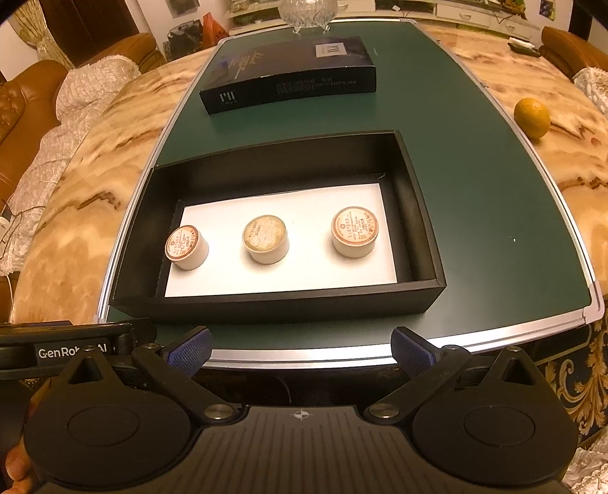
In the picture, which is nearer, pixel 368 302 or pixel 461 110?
pixel 368 302

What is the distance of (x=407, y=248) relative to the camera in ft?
0.772

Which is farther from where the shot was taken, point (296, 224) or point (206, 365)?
point (296, 224)

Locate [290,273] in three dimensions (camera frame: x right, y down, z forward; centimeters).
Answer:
(-0.9, 1.0, 25.2)

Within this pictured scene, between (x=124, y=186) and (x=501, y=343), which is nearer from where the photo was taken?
(x=501, y=343)

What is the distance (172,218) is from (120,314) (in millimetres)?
126

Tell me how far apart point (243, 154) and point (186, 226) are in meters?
0.091

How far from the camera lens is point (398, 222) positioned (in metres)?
0.255

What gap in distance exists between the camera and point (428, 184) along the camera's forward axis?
0.276m

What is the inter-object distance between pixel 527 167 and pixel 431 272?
0.258 m

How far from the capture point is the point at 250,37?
599mm

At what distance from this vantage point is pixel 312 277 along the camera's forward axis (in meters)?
0.246

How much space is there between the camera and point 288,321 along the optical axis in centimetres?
22.7

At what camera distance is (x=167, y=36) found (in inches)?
57.82

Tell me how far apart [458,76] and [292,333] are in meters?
0.511

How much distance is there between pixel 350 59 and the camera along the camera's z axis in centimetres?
34.4

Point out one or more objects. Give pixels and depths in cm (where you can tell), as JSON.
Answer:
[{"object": "dark lid-like carton", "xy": [289, 74], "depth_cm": 34.7}, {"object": "open black box", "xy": [277, 304], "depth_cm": 19.3}, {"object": "marble counter", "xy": [95, 171], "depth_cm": 43.3}, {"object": "red-rimmed label", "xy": [187, 247], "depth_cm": 25.3}, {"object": "green mat", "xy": [475, 228], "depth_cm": 24.3}, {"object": "orange", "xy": [532, 117]}]

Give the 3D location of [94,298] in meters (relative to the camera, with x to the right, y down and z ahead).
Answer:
(-0.265, 0.048, 0.292)
